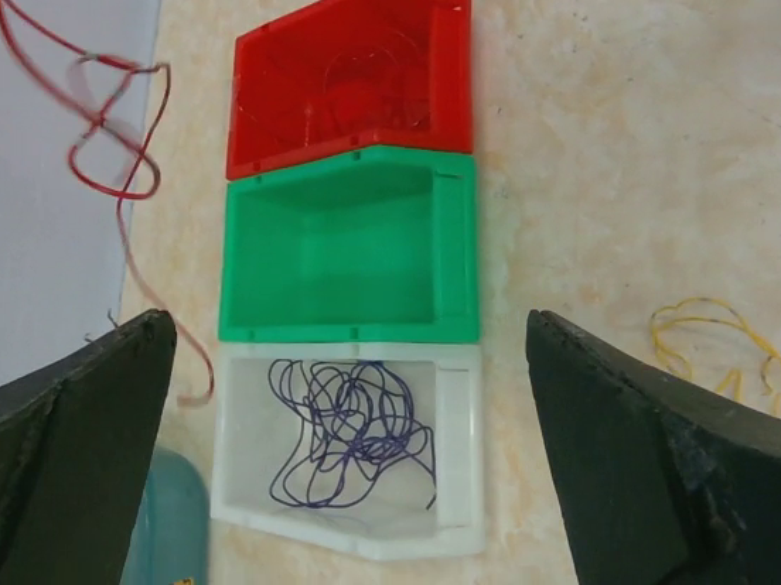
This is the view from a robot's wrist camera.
- Determine whether the white bin at (x=385, y=529) lies to the right or left of the gripper in image coordinates.
- Right
- To get the white bin at (x=385, y=529) to the teal plastic tub at (x=348, y=267), which way does it have to go in the frame: down or up?
- Up
- Does a forward move of 10 cm take the gripper's fingertips past the teal plastic tub at (x=348, y=267)? Return a boolean.
- False
